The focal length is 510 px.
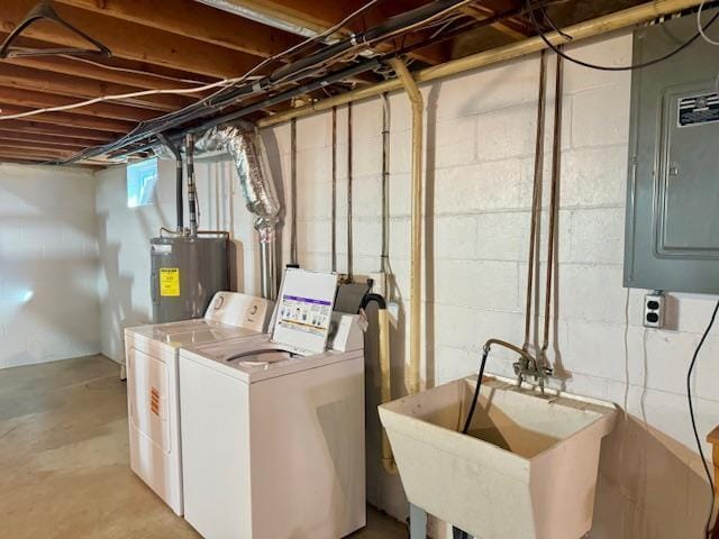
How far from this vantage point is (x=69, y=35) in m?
1.97

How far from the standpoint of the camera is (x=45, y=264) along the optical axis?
5.48 meters

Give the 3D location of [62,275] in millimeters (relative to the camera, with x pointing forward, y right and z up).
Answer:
(5605, -3258, -68)

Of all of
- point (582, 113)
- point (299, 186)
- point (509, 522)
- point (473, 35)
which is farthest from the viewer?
point (299, 186)

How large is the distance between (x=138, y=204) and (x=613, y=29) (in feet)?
14.4

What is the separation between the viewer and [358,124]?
264 centimetres

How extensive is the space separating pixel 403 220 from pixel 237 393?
3.59ft

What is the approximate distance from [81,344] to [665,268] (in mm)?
5929

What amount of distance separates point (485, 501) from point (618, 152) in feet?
4.02

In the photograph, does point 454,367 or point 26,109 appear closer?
point 454,367

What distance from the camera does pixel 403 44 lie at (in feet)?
6.82

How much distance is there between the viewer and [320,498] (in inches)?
91.9

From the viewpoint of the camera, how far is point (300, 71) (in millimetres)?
2123

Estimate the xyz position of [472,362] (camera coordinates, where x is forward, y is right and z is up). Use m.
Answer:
(2.24, 0.49, -0.41)

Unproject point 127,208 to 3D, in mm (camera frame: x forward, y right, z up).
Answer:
(5129, -2327, 614)

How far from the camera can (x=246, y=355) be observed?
8.16 feet

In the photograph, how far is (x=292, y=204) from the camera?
3.11 metres

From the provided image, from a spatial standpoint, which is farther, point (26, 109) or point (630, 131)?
point (26, 109)

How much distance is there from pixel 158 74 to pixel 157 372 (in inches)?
59.1

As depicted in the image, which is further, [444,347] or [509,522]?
[444,347]

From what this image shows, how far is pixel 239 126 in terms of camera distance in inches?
122

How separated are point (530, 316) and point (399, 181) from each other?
90 cm

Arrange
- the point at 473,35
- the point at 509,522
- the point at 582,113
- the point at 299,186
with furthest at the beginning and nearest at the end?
the point at 299,186 → the point at 473,35 → the point at 582,113 → the point at 509,522
